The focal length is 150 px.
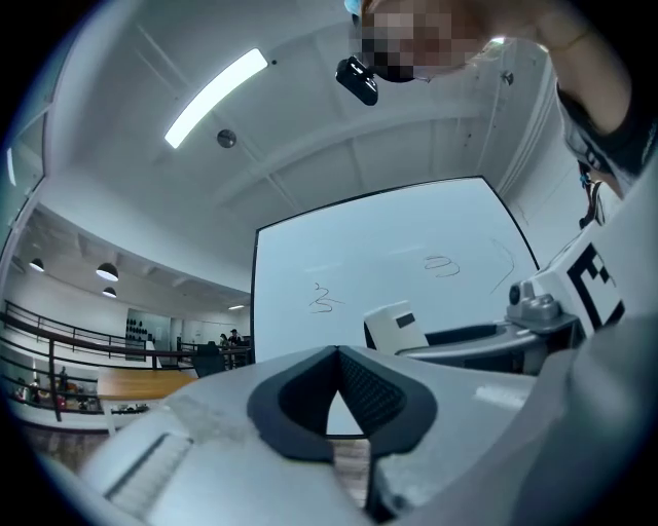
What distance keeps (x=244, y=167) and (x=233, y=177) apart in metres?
0.219

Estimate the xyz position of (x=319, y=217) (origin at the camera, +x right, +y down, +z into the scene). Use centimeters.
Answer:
(-5.0, -20.2, 64.7)

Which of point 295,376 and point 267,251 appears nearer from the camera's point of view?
point 295,376

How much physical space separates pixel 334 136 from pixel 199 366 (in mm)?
3119

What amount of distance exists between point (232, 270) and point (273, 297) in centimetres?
278.5

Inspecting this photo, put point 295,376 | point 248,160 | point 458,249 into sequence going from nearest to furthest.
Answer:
point 295,376, point 458,249, point 248,160

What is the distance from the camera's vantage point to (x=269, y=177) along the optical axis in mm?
1982

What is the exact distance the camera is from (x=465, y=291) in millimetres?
406

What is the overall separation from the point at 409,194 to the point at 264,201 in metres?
2.403

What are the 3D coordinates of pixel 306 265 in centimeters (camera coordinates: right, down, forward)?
(-9.2, 0.5, 58.8)

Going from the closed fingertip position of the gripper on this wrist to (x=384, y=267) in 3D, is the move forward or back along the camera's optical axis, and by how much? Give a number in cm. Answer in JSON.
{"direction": "forward", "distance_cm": 39.7}

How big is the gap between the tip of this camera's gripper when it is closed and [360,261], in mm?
441

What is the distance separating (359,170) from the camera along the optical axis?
2.158 meters

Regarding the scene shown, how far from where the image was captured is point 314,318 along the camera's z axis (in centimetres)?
51.3

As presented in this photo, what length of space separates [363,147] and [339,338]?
234.8cm

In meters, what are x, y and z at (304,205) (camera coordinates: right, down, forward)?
(-0.469, -1.052, 2.667)

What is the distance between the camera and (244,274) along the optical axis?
3.048m

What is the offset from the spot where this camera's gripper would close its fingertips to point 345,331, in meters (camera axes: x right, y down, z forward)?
(0.040, 0.162, 0.363)

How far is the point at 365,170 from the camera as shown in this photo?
85.16 inches

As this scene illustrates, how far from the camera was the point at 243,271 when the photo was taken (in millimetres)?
3015

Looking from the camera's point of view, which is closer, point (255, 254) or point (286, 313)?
point (286, 313)

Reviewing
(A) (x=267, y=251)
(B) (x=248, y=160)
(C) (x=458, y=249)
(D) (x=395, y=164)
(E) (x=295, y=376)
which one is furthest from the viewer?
(D) (x=395, y=164)

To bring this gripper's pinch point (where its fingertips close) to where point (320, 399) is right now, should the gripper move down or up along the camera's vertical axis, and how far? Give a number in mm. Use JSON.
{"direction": "down", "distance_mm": 30}

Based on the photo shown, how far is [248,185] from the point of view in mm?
1961

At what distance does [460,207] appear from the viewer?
0.490 metres

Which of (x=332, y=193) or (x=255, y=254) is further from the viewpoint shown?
(x=332, y=193)

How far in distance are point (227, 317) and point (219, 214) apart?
120.59 inches
